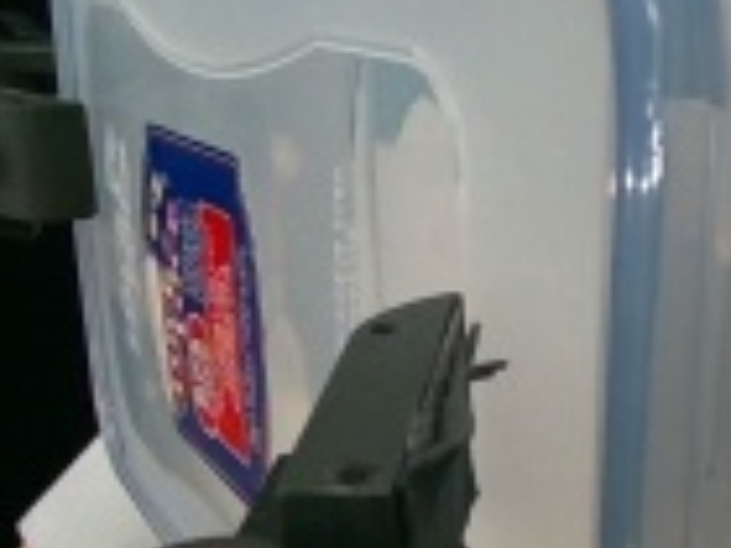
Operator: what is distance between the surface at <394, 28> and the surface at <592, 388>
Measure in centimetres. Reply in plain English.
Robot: Straight-line distance, the surface at <394, 28> to the surface at <592, 388>: 5.1 cm.
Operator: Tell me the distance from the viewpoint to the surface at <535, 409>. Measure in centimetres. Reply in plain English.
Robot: The distance between the lens and the surface at <535, 409> is 9.6 cm.
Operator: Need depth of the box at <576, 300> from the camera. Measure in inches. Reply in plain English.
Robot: Measured from the camera, the box at <576, 300> is 3.5 in away.
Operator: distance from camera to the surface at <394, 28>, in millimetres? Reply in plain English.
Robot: The range from the camera to the surface at <394, 28> is 121 mm.
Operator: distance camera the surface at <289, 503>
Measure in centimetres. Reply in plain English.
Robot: In camera coordinates, the surface at <289, 503> has a depth of 6.9 cm.
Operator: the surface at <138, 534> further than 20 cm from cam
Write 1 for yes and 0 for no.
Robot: 1
